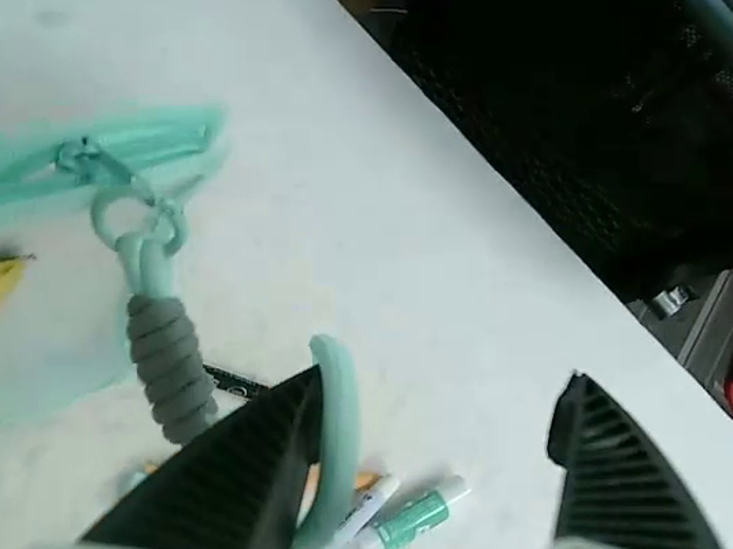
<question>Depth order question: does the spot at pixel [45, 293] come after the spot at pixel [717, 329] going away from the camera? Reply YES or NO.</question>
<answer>NO.</answer>
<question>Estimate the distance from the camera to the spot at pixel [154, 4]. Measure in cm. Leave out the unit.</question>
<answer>42.6</answer>
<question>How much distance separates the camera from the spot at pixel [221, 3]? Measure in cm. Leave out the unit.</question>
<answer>44.8</answer>
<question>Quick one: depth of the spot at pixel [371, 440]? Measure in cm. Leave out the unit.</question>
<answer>39.0</answer>
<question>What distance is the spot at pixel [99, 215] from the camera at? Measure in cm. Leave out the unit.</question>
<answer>36.6</answer>
